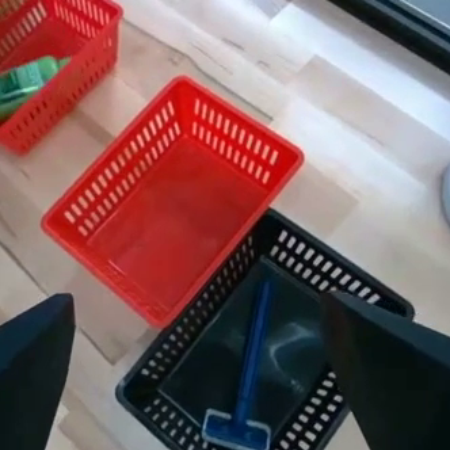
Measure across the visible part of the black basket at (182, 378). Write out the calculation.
Physical size ~ 11.0 cm
Edge pixels: (187, 308), (344, 417)
Apparent size = sqrt((344 - 187)**2 + (417 - 308)**2) = 191 px
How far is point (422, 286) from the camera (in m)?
0.317
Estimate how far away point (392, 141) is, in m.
0.353
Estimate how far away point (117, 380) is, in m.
0.319
